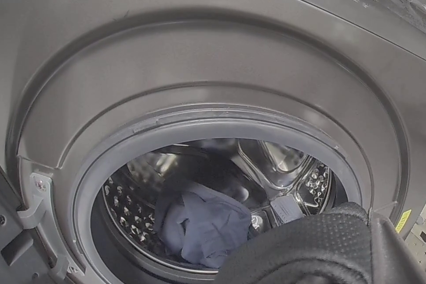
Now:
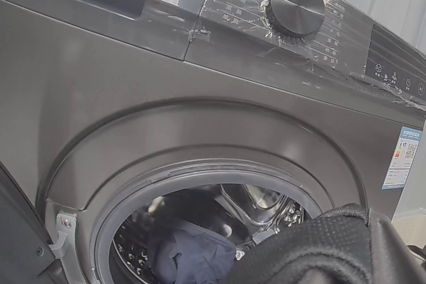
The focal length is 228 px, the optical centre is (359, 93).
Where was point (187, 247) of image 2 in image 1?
[196, 213]
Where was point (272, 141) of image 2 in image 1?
[303, 83]
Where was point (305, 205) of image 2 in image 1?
[337, 171]
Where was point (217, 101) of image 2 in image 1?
[229, 18]
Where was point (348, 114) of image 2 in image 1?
[403, 57]
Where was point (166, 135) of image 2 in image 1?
[156, 65]
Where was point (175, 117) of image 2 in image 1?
[168, 39]
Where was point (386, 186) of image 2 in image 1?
out of view
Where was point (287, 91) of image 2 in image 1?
[328, 12]
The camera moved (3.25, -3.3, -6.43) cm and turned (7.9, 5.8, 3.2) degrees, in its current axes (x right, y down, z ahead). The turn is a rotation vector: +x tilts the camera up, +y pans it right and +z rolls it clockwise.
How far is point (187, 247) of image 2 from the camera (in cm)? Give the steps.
Match in image 1: (196, 213)
Lens distortion: too large to triangulate
Estimated depth: about 30.2 cm
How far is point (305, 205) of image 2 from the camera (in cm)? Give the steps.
Match in image 1: (337, 171)
Lens distortion: too large to triangulate
Estimated depth: about 27.2 cm
